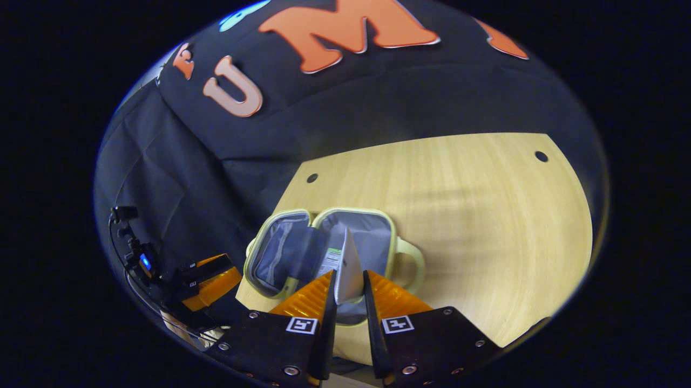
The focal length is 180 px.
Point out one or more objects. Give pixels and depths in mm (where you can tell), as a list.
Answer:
- desk (486, 215): 293 mm
- white tube (348, 269)
- open suitcase (324, 250): 416 mm

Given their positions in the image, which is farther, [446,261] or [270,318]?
[446,261]

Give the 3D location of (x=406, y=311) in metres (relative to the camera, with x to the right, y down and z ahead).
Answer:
(0.035, 0.072, 0.075)

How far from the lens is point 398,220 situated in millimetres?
409

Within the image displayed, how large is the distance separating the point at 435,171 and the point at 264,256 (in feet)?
1.898

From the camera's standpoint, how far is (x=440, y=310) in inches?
2.46

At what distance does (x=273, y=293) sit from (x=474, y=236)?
47.9 cm

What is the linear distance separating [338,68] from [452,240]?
0.538 meters

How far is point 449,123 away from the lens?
1.361 feet

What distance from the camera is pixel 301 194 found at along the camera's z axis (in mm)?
673

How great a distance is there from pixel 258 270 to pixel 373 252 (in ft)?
1.133

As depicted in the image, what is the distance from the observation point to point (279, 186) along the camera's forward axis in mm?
909

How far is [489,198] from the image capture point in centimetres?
30.8

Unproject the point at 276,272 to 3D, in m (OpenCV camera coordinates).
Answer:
(-0.194, 0.232, 0.418)

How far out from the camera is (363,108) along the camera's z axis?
1.469ft

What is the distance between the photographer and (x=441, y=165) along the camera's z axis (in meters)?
0.434

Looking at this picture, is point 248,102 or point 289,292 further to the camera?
point 248,102

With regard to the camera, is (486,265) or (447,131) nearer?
(486,265)
